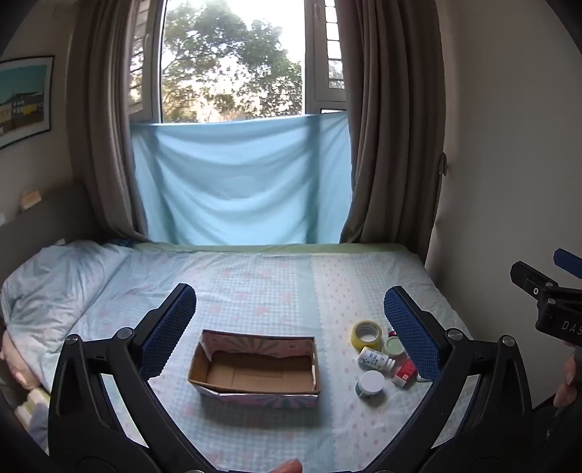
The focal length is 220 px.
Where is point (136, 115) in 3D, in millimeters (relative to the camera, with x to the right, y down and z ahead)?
(-961, -668, 1025)

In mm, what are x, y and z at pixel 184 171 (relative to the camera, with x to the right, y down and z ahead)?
(-621, -300, 1176)

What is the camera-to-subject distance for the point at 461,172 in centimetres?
79.5

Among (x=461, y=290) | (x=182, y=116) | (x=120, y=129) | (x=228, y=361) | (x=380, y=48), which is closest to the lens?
(x=228, y=361)

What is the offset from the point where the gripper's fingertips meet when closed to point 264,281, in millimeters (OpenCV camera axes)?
(-109, 206, 758)

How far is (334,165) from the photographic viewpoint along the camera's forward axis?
1.178 meters

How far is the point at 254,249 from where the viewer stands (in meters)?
1.091

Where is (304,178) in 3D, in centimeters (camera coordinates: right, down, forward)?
(6.8, -24.3, 120.2)

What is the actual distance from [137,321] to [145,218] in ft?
2.744

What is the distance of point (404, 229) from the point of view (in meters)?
1.127

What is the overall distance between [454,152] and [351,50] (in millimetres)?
675

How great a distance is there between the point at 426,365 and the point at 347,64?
1.092 meters

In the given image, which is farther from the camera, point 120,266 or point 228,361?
point 120,266

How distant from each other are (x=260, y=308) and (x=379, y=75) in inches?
41.78

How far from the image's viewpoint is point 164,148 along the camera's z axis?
1118 millimetres

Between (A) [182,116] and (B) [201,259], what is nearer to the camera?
(B) [201,259]

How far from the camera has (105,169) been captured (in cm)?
86.7

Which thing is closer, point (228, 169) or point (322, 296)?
point (322, 296)

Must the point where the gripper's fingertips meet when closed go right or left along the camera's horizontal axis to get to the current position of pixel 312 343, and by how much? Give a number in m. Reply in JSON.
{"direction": "right", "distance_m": 0.056}

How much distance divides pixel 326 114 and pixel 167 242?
130.6 centimetres

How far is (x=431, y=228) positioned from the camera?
1035mm

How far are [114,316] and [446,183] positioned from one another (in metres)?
1.633

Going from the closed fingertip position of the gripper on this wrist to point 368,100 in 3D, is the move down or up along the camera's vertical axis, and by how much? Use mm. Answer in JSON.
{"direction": "up", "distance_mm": 557}

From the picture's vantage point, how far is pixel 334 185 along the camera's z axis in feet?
4.025

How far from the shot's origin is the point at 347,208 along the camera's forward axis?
1.279 metres

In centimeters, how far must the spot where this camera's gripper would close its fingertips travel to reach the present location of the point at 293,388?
54.6

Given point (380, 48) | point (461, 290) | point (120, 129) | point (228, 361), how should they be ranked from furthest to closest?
point (120, 129) > point (461, 290) > point (380, 48) > point (228, 361)
